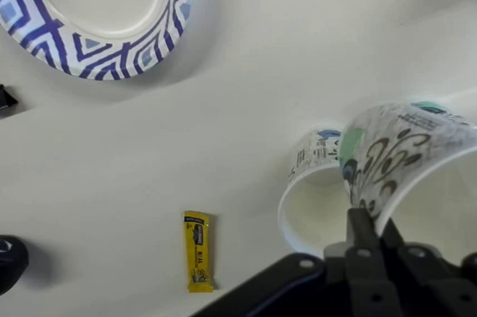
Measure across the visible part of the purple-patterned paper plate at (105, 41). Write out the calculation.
Actual span ≈ 13.0 cm
Opposite edges: (7, 31), (182, 31)
Span in the image = 182 - 7 = 175 px
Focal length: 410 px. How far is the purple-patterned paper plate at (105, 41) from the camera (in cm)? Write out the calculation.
Depth = focal length · actual span / span in the image = 410 · 13.0 / 175 = 30.5 cm
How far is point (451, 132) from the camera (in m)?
0.158
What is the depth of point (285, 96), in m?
0.373
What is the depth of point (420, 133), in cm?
16.8
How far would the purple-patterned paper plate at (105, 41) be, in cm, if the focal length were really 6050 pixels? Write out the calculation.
Depth = focal length · actual span / span in the image = 6050 · 13.0 / 175 = 449.4 cm
